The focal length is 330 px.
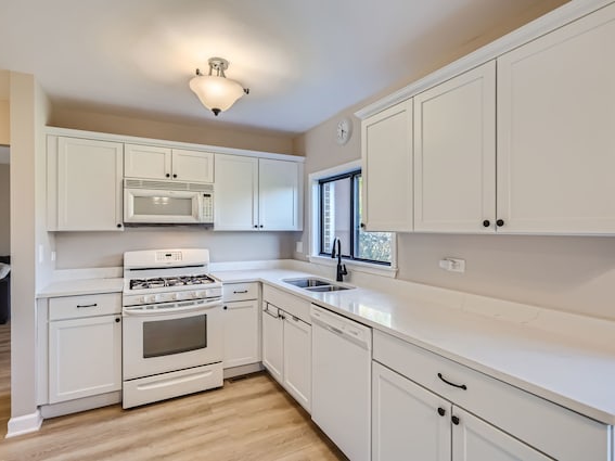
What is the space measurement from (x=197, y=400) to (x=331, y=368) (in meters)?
1.33

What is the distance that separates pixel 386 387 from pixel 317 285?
1474 millimetres

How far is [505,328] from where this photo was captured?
1.56m

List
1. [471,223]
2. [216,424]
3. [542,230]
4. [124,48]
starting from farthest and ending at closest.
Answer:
1. [216,424]
2. [124,48]
3. [471,223]
4. [542,230]

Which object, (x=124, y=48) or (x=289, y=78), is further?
(x=289, y=78)

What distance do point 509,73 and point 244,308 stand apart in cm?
259

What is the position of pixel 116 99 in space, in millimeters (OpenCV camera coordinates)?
(-1614, -1109, 2733)

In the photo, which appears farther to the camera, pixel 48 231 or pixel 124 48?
pixel 48 231

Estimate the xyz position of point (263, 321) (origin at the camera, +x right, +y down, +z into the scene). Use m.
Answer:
(-0.42, 0.86, 3.07)

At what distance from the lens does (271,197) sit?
3568 millimetres

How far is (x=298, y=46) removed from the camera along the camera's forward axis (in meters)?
1.94

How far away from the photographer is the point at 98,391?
2.48m

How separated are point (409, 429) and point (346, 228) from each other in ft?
6.46

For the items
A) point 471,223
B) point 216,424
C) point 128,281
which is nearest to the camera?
point 471,223

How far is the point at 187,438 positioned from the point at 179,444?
64mm

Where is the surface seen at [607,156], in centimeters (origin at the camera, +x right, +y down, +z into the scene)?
(99, -24, 110)

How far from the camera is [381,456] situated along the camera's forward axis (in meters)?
1.62

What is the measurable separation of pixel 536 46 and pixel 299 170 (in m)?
2.62

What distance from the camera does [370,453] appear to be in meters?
1.68

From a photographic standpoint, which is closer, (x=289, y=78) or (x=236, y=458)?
(x=236, y=458)

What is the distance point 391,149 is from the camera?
2012mm

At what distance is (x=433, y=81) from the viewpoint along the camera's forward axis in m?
1.72

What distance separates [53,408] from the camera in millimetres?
2389
